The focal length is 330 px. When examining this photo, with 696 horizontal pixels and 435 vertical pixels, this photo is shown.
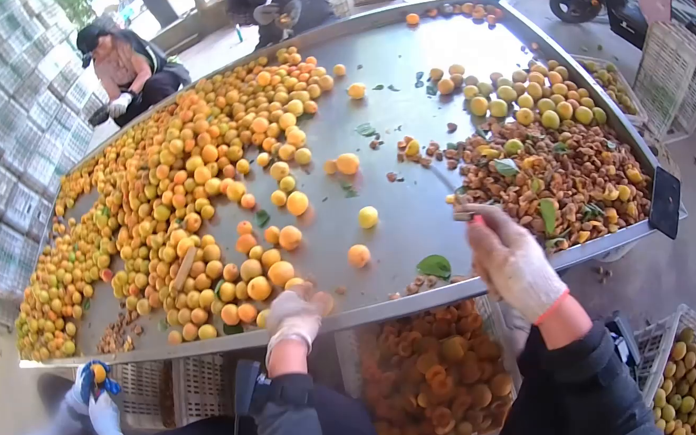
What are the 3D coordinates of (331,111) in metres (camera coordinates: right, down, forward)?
(-0.045, -0.297, 0.868)

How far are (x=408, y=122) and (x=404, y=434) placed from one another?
2.365ft

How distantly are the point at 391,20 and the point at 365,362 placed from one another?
1.22 m

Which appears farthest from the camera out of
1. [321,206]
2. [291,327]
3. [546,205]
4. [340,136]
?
[340,136]

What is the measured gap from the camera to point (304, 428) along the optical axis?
0.32 m

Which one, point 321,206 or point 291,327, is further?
point 321,206

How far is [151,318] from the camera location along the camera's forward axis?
2.099 feet

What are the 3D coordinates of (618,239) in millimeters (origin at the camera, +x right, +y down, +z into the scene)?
(516, 26, 459)

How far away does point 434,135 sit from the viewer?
2.343ft

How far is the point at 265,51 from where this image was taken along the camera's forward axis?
3.665 feet

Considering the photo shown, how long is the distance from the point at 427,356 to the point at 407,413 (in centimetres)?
13.6

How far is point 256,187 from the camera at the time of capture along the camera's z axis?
0.81 metres

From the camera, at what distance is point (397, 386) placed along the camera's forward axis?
24.90 inches

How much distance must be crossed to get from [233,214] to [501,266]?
25.59 inches

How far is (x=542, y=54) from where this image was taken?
0.79m

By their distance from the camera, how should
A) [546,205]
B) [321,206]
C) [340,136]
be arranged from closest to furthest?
[546,205]
[321,206]
[340,136]

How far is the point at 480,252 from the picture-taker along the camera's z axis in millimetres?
306

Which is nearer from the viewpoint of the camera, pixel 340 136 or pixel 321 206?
pixel 321 206

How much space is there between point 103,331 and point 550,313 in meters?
1.02

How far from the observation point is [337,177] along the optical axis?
731mm

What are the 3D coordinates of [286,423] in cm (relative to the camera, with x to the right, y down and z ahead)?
(-7.3, 23.7, 31.7)

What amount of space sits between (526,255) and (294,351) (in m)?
0.30
